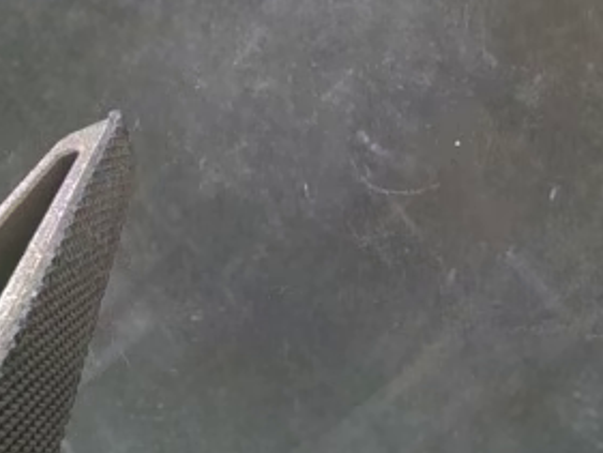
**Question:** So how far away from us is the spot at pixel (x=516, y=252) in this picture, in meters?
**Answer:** 0.264m.

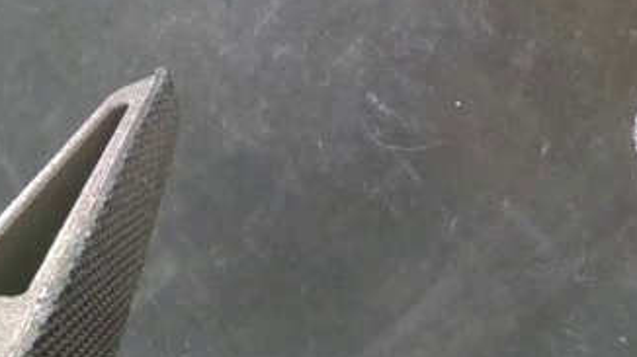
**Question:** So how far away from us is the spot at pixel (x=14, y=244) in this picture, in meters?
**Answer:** 0.096m.

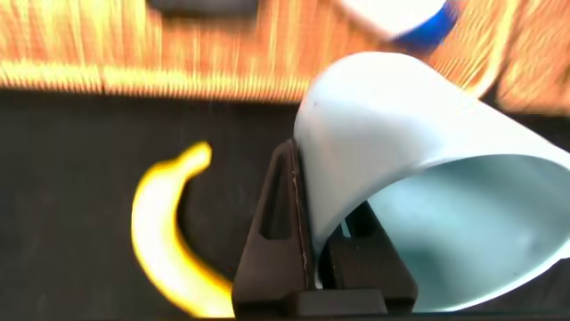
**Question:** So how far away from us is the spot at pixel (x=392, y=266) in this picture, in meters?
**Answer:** 0.075m.

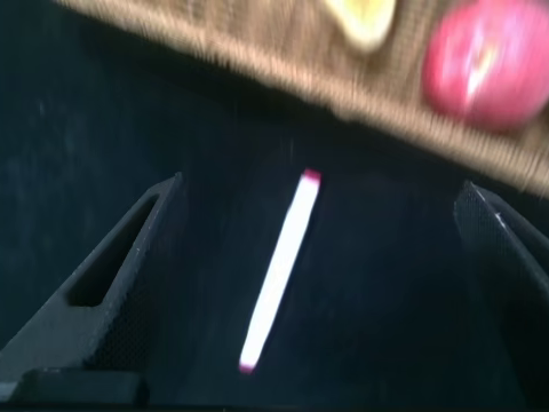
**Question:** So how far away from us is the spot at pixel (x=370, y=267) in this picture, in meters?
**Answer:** 0.273m.

